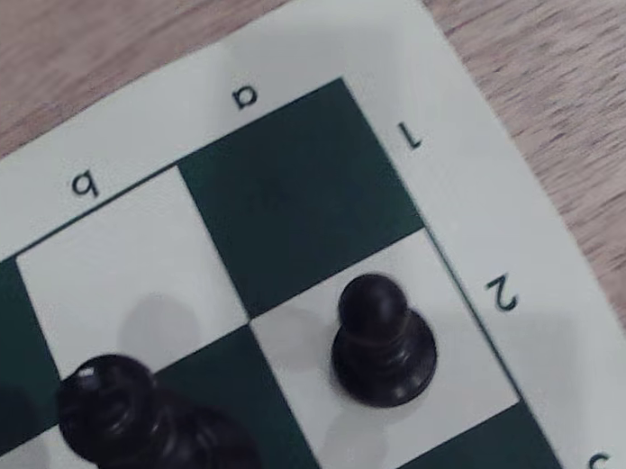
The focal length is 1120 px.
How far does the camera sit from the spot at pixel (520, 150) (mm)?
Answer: Looks like 212 mm.
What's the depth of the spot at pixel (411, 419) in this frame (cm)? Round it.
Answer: 19 cm or so.
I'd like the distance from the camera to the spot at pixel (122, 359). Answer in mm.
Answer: It's roughly 150 mm from the lens.
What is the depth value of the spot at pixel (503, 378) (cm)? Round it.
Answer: I'd estimate 19 cm.
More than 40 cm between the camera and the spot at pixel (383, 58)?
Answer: no
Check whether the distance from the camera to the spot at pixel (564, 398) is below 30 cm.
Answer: yes
